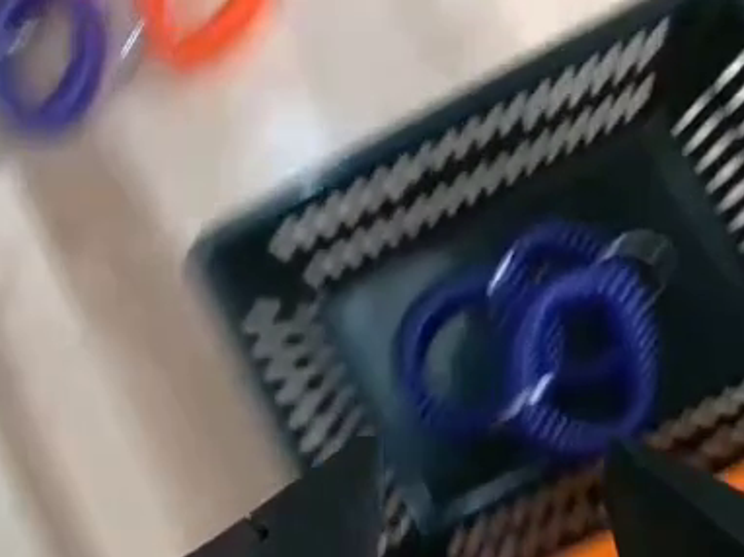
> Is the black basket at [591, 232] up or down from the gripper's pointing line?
Up
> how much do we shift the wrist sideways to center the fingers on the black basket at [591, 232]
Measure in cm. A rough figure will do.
Right: 4 centimeters
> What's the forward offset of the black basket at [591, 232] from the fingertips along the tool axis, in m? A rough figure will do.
0.10 meters
